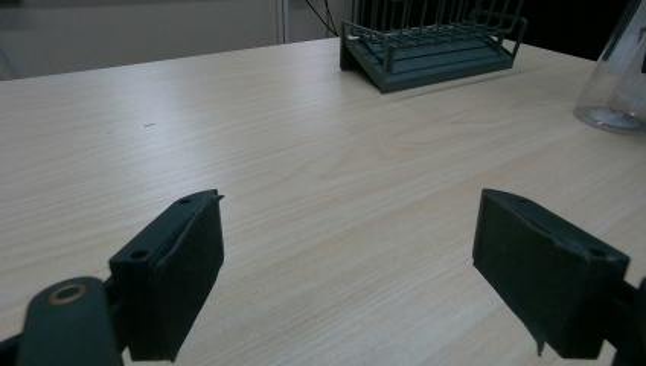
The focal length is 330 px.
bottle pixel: column 619, row 84
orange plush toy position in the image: Not in the image.
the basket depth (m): 0.443
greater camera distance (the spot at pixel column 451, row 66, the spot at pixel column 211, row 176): spot at pixel column 451, row 66
